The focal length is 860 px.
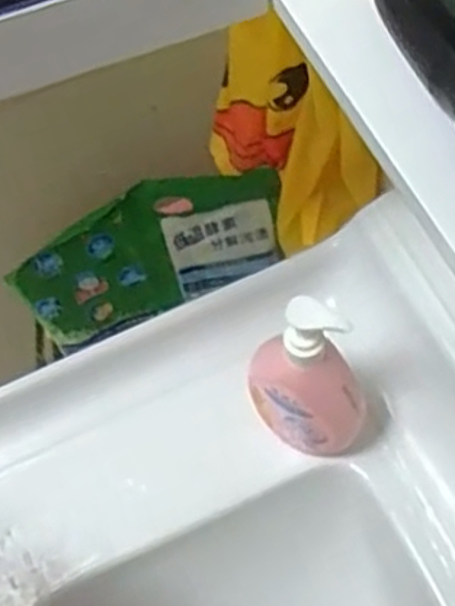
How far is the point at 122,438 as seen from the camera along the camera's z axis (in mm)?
704

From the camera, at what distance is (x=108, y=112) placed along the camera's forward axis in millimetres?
912

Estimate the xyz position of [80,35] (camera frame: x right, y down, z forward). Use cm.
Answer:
(-7.1, -12.8, 40.7)

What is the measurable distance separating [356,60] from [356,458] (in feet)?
1.17

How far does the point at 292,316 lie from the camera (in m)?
0.54

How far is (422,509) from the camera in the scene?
0.65 m

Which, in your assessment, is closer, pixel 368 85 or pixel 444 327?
pixel 368 85

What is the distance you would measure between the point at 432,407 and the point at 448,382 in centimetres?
2.5

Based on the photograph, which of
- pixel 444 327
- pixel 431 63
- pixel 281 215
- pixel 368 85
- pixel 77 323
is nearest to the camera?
pixel 431 63

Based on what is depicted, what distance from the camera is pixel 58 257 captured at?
2.588ft

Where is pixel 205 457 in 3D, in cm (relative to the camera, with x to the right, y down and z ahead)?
(-1.7, 12.1, 70.2)

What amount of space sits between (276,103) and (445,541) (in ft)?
1.18

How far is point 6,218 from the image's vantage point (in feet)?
3.21

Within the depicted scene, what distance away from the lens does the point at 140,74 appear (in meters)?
0.88

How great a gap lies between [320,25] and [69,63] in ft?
0.41

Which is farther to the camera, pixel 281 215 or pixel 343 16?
pixel 281 215

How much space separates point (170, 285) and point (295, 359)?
0.946 feet

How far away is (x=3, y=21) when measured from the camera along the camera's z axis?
0.39 metres

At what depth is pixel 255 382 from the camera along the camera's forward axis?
0.64 meters

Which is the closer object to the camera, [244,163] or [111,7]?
[111,7]

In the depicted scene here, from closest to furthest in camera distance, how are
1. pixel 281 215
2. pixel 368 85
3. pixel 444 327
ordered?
pixel 368 85 → pixel 444 327 → pixel 281 215

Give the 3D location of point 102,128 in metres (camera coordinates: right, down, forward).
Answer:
(-0.135, -0.189, 0.925)

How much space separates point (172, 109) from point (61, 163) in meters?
0.14
